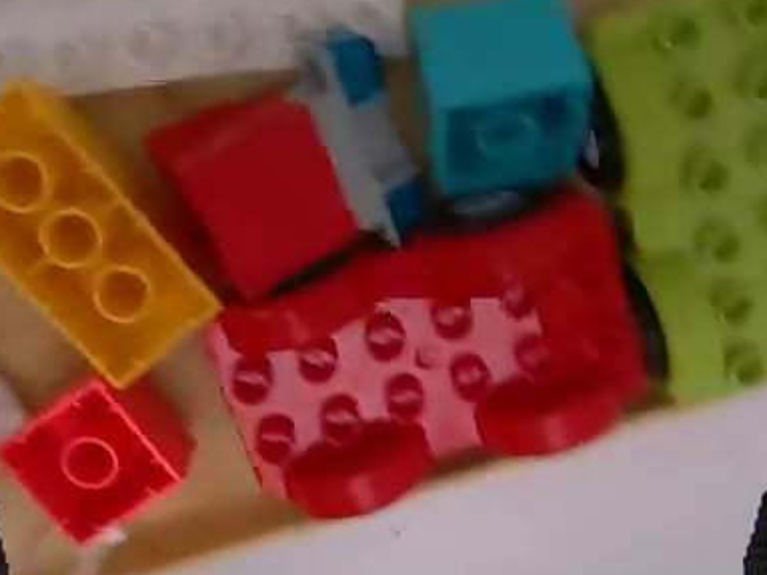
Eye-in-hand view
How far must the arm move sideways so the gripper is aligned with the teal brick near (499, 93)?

In the left-right direction, the teal brick near (499, 93) is displaced from the claw by 2.4 cm right.

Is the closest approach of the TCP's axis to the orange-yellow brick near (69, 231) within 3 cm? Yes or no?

no

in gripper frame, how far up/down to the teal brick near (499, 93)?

The up/down move of the end effector in its own frame that lines it up with the teal brick near (499, 93) is 3.2 cm up.

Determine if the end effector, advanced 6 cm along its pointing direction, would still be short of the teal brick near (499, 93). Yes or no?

yes

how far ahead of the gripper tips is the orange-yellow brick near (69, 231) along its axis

Only counting the approach direction, the orange-yellow brick near (69, 231) is forward of the fingertip plane by 8.6 cm.

